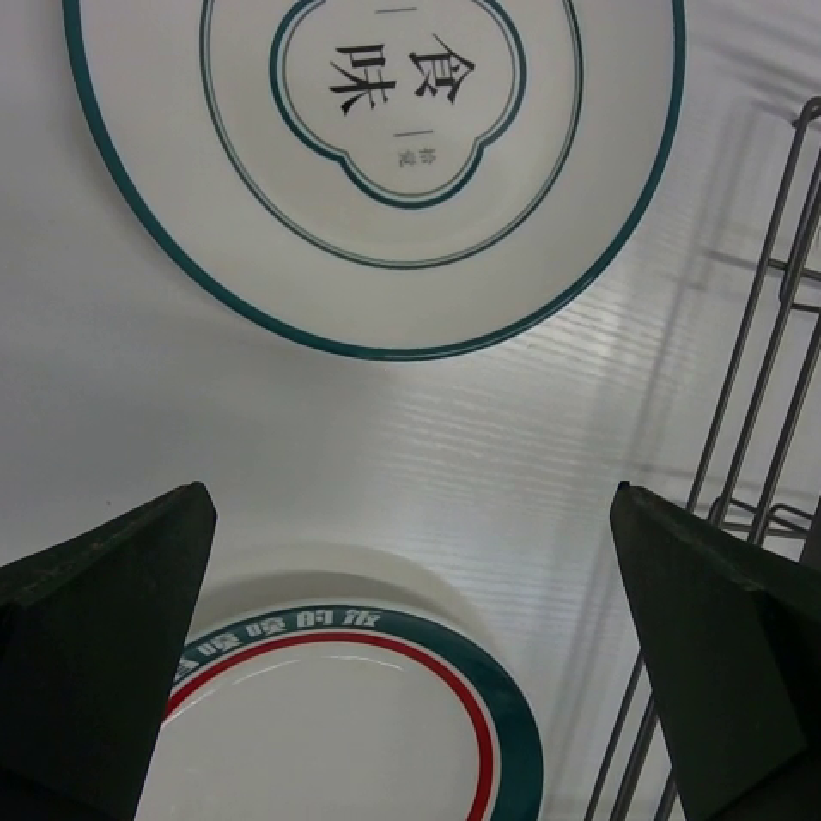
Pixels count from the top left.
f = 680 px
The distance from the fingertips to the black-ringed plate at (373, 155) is 13.9 cm.
